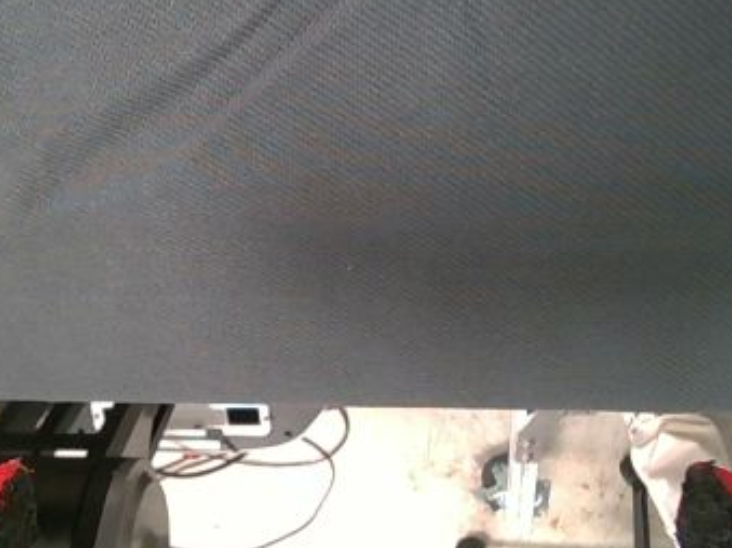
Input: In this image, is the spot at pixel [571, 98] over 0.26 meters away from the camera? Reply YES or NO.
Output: NO
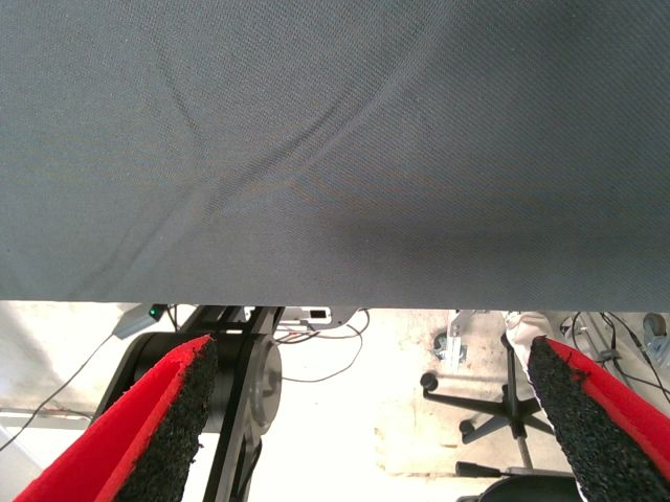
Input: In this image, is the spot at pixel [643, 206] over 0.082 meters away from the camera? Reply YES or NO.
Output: YES
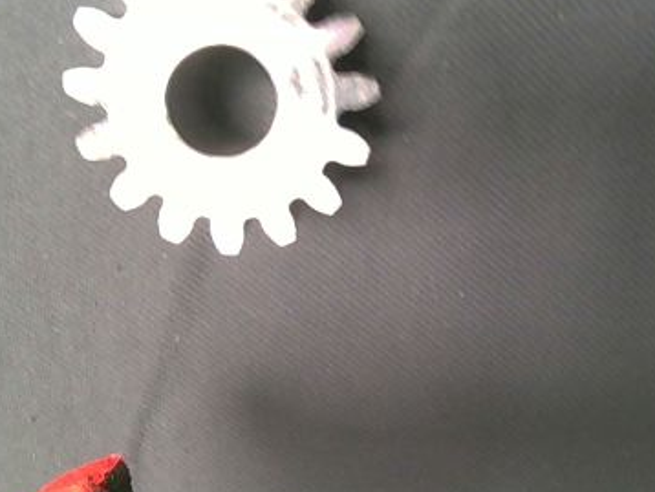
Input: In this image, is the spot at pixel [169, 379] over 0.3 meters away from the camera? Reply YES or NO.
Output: NO
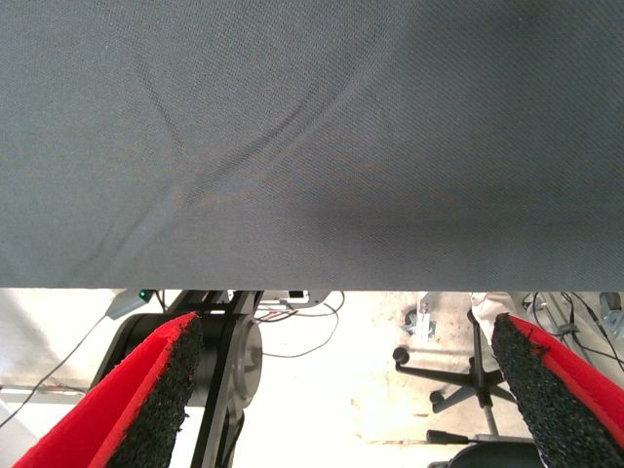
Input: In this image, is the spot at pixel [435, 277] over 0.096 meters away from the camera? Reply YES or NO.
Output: YES
